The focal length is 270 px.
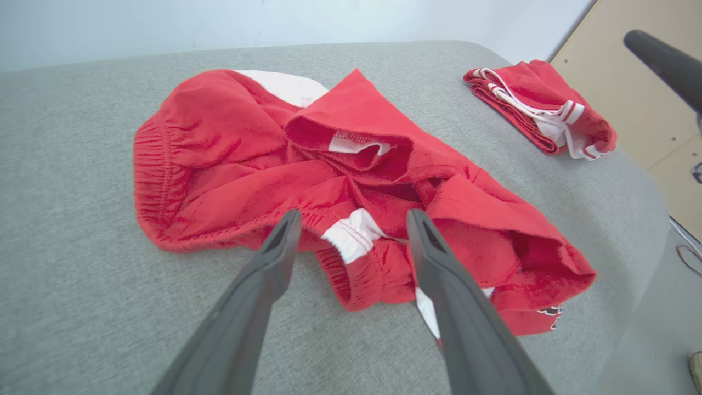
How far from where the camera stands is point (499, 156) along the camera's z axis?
27.1 centimetres

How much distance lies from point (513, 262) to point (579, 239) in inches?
5.81

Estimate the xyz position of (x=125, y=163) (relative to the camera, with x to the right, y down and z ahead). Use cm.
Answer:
(-14.1, -1.8, 16.7)

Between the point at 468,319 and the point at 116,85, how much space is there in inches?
11.46

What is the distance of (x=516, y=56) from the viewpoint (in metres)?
1.000

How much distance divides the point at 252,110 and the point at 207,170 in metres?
0.046

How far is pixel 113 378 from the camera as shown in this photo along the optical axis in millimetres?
107

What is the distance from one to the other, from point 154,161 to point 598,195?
0.409 meters

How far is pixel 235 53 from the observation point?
287mm

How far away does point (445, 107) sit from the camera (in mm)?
304

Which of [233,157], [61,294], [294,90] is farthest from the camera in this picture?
[294,90]

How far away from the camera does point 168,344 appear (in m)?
0.119

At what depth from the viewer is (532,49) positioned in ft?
3.373

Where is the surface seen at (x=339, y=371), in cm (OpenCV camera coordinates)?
(-0.4, 9.0, 13.2)

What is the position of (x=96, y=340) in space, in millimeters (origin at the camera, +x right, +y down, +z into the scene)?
(-111, 66, 113)

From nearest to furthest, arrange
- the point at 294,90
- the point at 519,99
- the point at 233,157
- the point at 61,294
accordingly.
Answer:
the point at 61,294 < the point at 233,157 < the point at 294,90 < the point at 519,99

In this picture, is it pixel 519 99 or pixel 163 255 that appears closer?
pixel 163 255

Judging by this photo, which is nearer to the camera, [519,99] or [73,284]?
[73,284]

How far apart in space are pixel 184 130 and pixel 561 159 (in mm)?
378

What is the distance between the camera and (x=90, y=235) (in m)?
0.136

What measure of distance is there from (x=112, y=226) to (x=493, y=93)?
0.388m

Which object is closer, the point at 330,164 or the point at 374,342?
the point at 374,342

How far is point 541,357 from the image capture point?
16.6 cm
